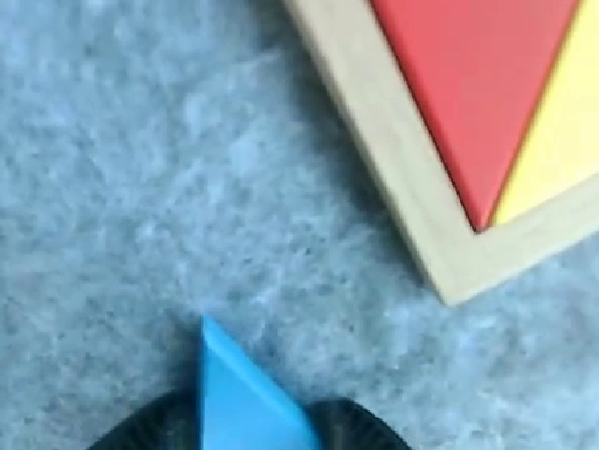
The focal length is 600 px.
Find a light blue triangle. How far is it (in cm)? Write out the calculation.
Position in the image: (261, 440)
Edges: (200, 433), (318, 438)
Span in pixels = √((318 - 200)² + (438 - 433)²) = 118 px
True span ≈ 2.2 cm
Depth = focal length × true span / span in pixels = 600 × 2.2 / 118 = 11.2 cm
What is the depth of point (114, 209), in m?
0.101
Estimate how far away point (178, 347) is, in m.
0.110
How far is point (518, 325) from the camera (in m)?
0.112
